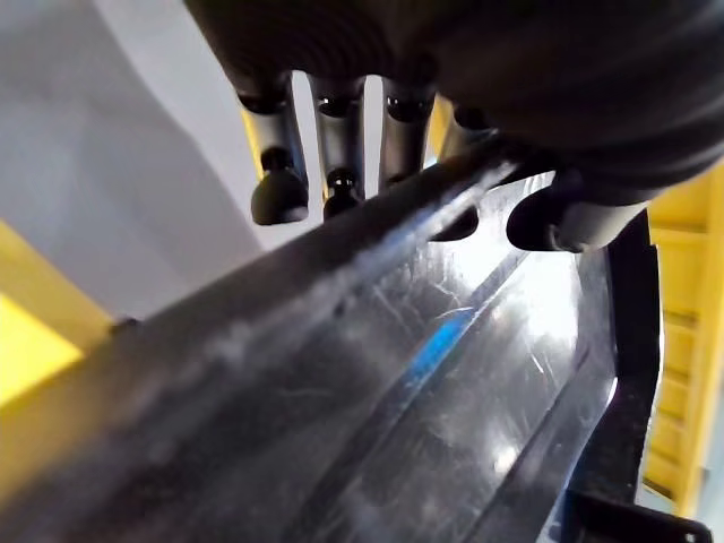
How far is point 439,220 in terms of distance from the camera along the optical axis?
0.12 meters

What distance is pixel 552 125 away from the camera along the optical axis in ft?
0.28

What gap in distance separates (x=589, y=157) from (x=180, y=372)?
0.486ft

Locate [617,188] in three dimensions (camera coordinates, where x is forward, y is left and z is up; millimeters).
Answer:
(109, -77, 32)

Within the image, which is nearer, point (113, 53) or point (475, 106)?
point (475, 106)

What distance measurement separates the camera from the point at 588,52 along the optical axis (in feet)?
0.30

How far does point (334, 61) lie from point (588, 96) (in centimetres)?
6.6

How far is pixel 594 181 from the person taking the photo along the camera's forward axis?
0.366 feet

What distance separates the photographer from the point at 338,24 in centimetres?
7.7

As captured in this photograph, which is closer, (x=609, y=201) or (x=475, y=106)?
(x=475, y=106)

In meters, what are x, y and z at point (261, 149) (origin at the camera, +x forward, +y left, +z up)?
(0.128, 0.039, 0.052)

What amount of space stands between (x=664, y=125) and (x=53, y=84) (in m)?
0.76

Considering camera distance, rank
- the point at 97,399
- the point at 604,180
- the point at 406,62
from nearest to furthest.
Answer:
the point at 406,62
the point at 604,180
the point at 97,399

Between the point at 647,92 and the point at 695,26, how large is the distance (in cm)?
1.7

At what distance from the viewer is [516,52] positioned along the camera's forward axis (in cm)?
8.4

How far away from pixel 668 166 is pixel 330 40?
9.1 cm

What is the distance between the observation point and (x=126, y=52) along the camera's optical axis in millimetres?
562

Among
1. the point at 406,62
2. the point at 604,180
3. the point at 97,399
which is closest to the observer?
the point at 406,62

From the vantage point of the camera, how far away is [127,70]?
0.57 m

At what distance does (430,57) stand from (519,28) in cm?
2.6

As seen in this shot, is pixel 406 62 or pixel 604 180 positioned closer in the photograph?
pixel 406 62

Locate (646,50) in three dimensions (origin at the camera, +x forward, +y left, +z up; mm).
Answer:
(91, -73, 64)

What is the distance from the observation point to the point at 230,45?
0.289 ft
